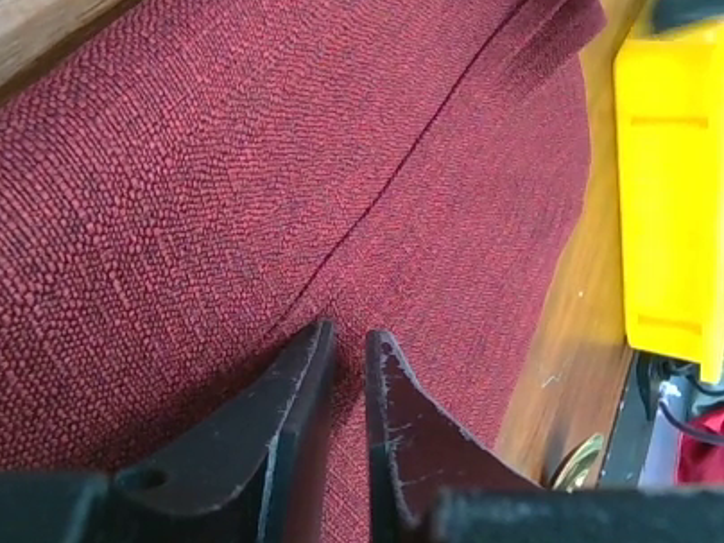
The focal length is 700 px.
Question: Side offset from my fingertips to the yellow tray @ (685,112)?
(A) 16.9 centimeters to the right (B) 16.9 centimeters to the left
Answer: A

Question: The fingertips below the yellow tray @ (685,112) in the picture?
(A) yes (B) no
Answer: A

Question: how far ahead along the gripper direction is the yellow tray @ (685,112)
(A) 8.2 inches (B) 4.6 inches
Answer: A

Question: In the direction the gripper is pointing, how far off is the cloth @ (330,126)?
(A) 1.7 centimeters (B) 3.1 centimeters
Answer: B

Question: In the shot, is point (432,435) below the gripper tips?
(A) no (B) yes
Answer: B

